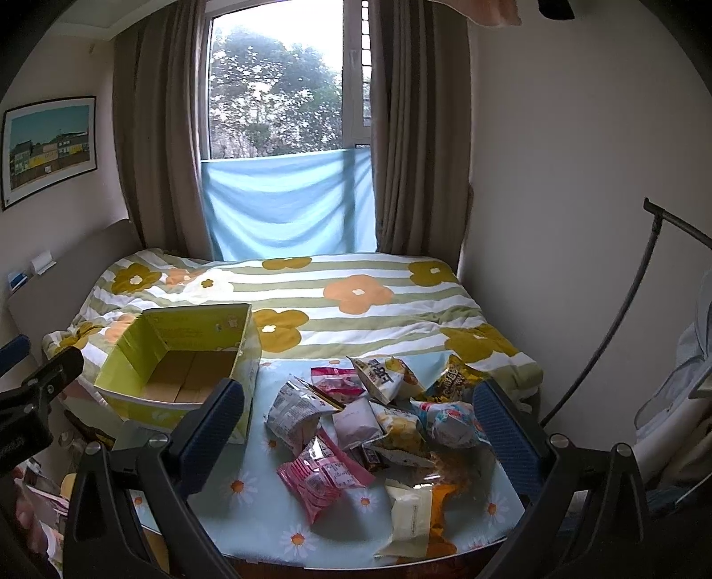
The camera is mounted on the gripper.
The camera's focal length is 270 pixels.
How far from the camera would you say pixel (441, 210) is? roughly 140.7 cm
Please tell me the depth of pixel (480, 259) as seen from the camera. roughly 126.0 cm
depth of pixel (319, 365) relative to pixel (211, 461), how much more roughly 49.8 cm
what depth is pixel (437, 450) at roughly 36.1 cm
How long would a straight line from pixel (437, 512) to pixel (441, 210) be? roughly 143.6 cm
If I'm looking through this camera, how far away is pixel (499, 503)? roughly 28.4 cm
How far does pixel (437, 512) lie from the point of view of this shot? roughly 26.7 cm
